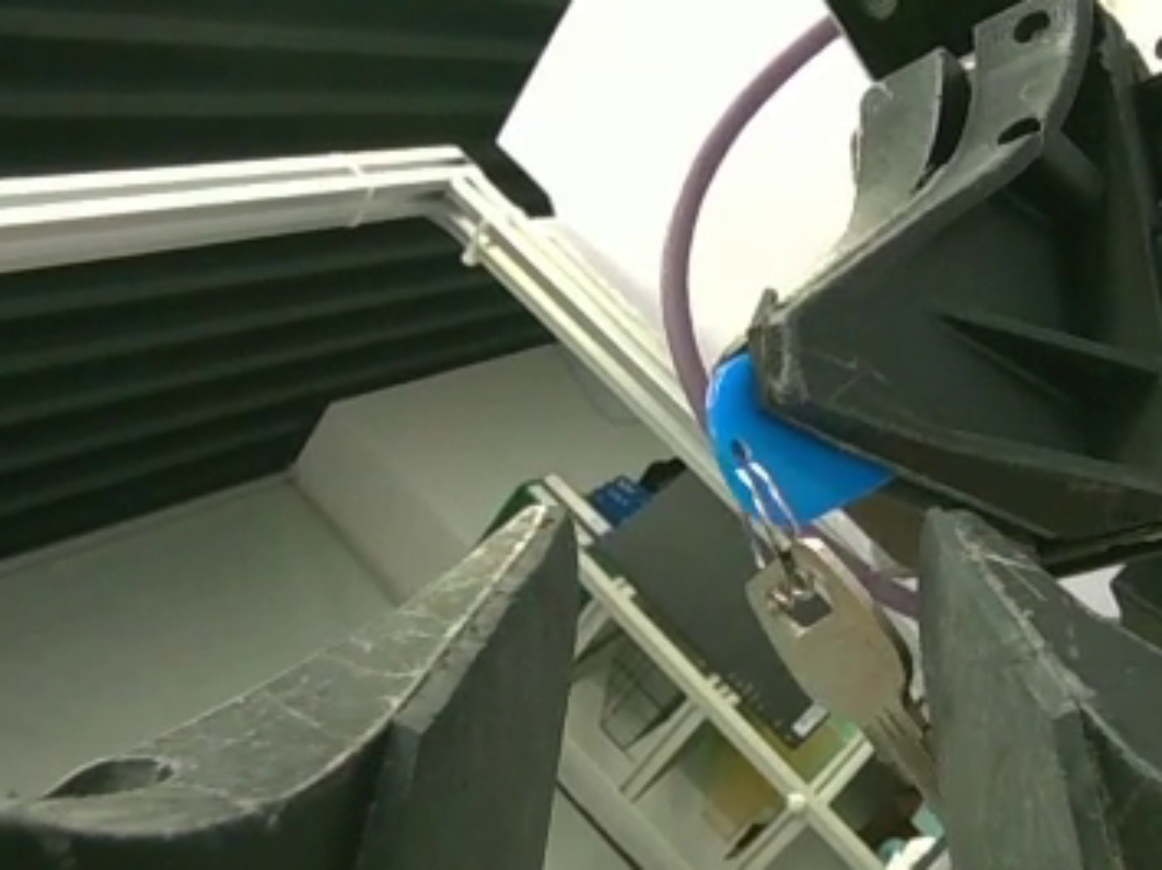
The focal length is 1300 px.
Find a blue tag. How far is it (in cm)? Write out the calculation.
Pixel: (818, 477)
Edge pixels: (710, 403), (840, 509)
Size in the image = sqrt((840 - 710)**2 + (509 - 403)**2) = 168 px
True size ~ 2.2 cm
Depth = focal length * true size / size in the image = 1300 * 2.2 / 168 = 17.0 cm
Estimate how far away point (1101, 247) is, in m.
0.223
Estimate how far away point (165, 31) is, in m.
2.612
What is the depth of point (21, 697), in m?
3.370
